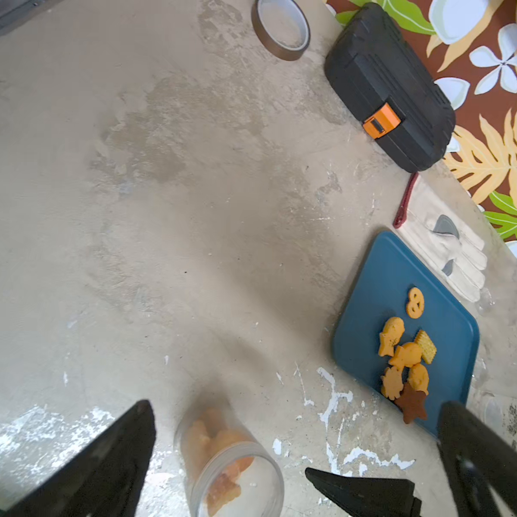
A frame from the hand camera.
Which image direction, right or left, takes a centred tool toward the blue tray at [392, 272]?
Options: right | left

right

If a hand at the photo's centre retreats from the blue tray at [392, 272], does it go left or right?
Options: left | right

left

